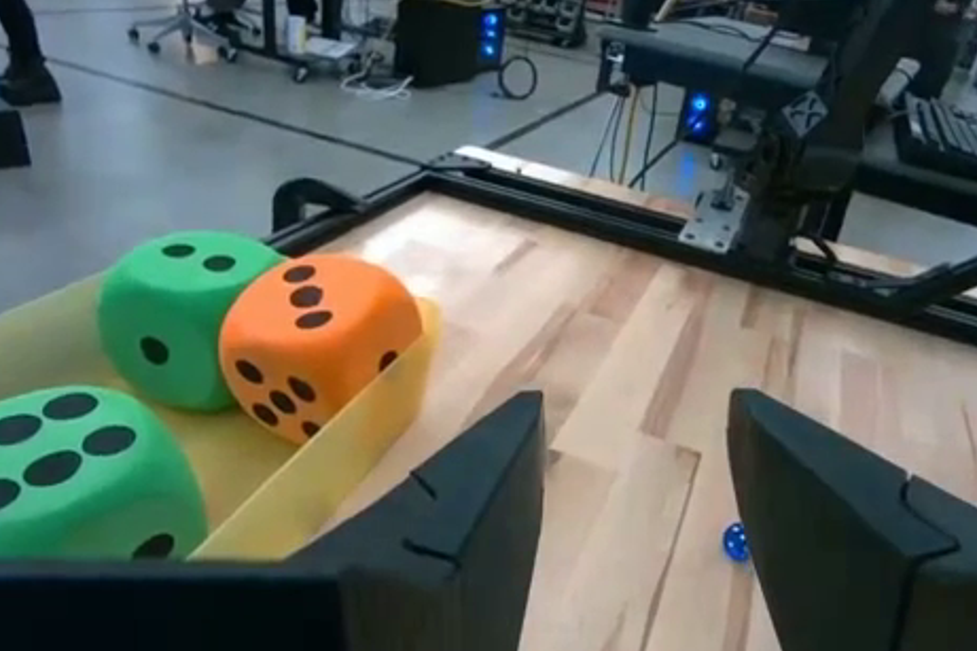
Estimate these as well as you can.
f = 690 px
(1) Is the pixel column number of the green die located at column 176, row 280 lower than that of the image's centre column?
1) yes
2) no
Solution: 1
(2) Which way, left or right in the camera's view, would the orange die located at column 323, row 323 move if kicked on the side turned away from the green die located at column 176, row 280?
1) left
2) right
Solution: 1
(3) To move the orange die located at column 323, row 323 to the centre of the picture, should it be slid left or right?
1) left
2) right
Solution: 2
